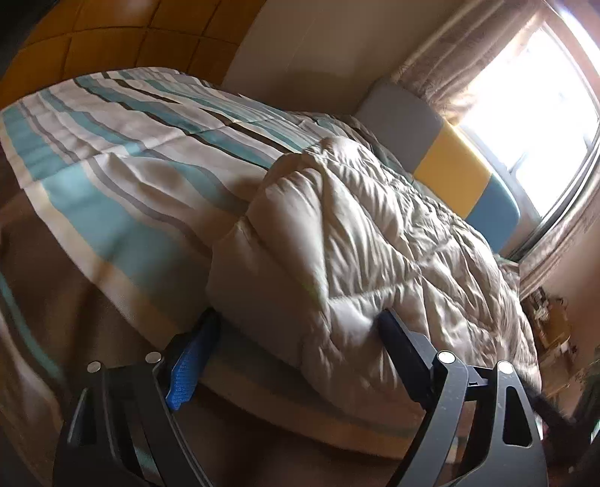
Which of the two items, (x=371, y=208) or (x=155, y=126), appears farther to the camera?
(x=155, y=126)

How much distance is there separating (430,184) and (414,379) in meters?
1.087

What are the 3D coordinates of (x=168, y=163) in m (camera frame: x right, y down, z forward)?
(-0.135, -0.088, 0.194)

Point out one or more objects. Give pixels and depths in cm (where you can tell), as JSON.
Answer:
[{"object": "bright window", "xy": [544, 86]}, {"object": "large beige quilted garment", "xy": [368, 232], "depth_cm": 11.5}]

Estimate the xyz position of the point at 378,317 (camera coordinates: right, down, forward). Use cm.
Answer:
(3.7, 3.3, 10.7)

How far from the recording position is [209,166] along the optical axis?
221mm

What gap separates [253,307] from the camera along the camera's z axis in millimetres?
98

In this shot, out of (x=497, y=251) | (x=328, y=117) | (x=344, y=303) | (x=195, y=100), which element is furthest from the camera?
(x=497, y=251)

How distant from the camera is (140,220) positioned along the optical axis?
14.6 cm

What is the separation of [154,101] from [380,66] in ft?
3.990

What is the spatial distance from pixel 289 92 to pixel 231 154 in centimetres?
129.3

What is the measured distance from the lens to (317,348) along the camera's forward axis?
0.304 ft

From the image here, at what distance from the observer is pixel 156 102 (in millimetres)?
281

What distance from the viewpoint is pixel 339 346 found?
0.095 metres

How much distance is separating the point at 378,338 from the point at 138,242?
6.39 inches

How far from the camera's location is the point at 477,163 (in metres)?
0.836

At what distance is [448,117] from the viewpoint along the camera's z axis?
891 millimetres

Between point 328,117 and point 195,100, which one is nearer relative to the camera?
point 195,100
